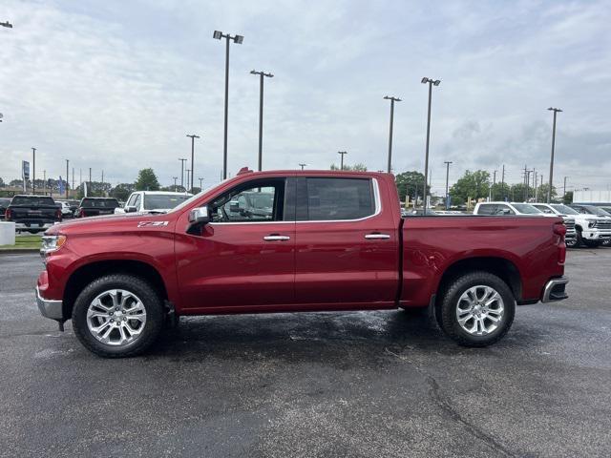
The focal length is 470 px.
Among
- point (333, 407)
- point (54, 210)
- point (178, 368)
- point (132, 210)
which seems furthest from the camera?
point (54, 210)

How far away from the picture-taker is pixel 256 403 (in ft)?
12.2

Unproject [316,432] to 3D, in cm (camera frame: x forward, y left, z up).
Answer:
(325, -8, -141)

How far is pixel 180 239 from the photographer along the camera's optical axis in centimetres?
467

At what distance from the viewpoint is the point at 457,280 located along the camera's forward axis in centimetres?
515

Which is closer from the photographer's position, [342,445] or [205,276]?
[342,445]

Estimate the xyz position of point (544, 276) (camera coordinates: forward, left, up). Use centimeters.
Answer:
(525, -268, -53)

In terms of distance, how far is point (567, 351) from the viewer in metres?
5.08

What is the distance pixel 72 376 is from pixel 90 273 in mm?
1029

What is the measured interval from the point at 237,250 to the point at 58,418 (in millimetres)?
2062

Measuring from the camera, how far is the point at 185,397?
3.81 metres

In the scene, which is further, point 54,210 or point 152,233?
point 54,210

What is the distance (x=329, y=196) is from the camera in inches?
198

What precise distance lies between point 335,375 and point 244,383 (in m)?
0.83

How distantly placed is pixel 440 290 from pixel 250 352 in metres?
2.20

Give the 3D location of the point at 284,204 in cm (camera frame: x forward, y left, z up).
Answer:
(497, 22, 26)

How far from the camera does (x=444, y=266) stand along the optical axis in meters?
5.04

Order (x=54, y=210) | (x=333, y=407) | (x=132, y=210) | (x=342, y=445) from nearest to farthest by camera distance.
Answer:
(x=342, y=445) < (x=333, y=407) < (x=132, y=210) < (x=54, y=210)

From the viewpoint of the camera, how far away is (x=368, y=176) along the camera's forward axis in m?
5.20

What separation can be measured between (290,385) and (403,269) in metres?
1.74

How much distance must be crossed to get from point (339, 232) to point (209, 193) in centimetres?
141

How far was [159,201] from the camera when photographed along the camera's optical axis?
11.4 m
